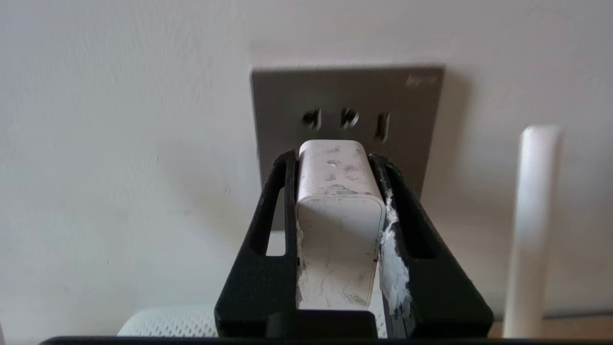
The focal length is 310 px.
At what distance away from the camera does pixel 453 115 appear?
15.3 cm

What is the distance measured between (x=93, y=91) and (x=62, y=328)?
174 mm

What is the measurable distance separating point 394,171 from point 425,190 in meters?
0.072

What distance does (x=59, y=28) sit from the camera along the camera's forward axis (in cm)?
13.0

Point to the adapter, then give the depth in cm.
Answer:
(334, 215), 9.4 cm

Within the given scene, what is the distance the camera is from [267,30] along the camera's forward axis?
132mm

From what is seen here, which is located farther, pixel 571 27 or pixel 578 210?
pixel 578 210

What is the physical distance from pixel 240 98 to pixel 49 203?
0.400 ft

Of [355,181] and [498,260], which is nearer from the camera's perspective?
[355,181]

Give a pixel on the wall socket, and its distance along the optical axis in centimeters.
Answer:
(347, 96), 14.0 centimeters

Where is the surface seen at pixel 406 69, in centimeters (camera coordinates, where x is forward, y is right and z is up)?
(13.6, 4.4, 4.7)

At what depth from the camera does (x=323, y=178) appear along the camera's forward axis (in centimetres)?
9.9

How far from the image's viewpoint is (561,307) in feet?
0.744

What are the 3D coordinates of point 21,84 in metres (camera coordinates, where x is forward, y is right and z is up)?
(0.139, -0.128, 0.042)

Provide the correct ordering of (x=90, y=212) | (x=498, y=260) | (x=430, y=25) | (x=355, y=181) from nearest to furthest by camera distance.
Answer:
(x=355, y=181) < (x=430, y=25) < (x=90, y=212) < (x=498, y=260)

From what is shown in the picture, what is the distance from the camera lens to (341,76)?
136 mm

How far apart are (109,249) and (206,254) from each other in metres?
0.056

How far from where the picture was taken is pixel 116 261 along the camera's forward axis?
18.7 centimetres

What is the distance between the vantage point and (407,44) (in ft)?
0.447
